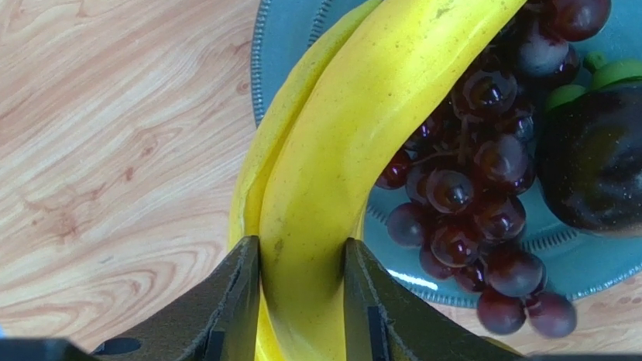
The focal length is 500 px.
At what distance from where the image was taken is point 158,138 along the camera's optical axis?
11.85 inches

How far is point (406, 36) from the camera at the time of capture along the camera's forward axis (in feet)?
0.397

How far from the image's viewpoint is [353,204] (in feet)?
0.427

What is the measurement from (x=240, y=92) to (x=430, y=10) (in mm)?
175

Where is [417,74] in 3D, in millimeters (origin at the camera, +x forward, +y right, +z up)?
(122, 23, 25)

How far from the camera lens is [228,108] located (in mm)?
284

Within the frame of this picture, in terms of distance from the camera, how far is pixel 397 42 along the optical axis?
12.1cm

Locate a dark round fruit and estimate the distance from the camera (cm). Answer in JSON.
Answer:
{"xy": [635, 155], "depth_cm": 17.5}

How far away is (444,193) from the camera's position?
19.4cm

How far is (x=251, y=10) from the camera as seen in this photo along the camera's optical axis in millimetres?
268

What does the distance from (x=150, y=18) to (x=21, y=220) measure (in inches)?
7.00

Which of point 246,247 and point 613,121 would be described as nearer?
point 246,247

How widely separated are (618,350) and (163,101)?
0.281m

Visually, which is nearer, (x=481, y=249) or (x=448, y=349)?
(x=448, y=349)

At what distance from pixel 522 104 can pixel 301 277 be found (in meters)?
0.115

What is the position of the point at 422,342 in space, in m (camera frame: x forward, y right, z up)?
(0.075, 0.015, -0.024)

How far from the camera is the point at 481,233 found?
199 mm

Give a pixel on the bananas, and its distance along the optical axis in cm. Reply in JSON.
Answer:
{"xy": [385, 91], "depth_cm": 12.1}

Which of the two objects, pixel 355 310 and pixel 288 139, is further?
pixel 288 139
